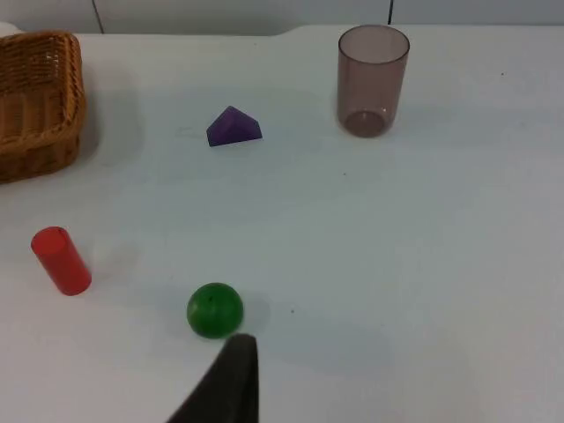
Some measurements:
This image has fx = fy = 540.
Less than 40 cm between the lens and the surface at (527, 151)?
no
What's the camera's distance to the surface at (347, 171) in cm?
55.0
Can you see the purple block?
yes
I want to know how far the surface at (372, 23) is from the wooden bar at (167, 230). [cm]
wooden bar not found
Give a pixel on a green ball, and its distance along the optical axis in cm.
(214, 309), 40.9 cm
